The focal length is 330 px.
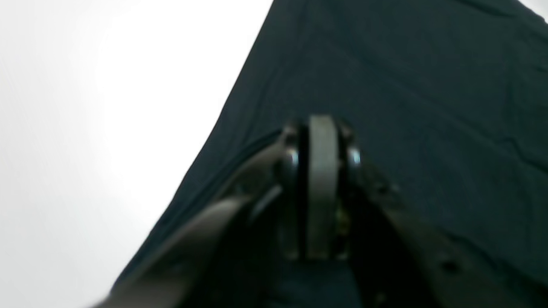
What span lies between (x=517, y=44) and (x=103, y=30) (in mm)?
383

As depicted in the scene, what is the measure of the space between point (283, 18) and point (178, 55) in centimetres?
8.4

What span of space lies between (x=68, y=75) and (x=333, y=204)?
17.3cm

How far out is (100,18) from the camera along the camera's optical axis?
0.692ft

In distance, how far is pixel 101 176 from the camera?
184 mm

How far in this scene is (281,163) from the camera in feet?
0.317

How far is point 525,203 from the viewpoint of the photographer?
0.268 m

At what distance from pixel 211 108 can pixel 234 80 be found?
0.084 ft

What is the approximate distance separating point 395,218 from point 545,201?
1.002ft

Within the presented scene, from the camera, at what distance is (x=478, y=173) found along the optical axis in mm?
259

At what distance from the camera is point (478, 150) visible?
10.46 inches

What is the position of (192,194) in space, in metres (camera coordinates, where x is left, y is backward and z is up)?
(0.045, -0.191, -0.023)

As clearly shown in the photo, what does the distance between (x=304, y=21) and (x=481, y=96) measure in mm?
179

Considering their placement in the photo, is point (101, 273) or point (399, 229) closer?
point (399, 229)

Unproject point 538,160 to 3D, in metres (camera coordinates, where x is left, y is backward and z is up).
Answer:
(-0.253, -0.286, -0.006)

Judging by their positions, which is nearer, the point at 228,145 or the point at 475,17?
the point at 228,145

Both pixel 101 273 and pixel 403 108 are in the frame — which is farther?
pixel 403 108

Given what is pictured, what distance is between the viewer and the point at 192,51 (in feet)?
0.723

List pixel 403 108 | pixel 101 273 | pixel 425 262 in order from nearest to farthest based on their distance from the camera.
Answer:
1. pixel 425 262
2. pixel 101 273
3. pixel 403 108

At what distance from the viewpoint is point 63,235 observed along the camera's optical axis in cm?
17.1

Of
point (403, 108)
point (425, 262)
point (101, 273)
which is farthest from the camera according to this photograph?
point (403, 108)

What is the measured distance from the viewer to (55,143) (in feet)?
0.601

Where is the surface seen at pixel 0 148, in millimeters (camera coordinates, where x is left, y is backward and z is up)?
(133, -176, 2)
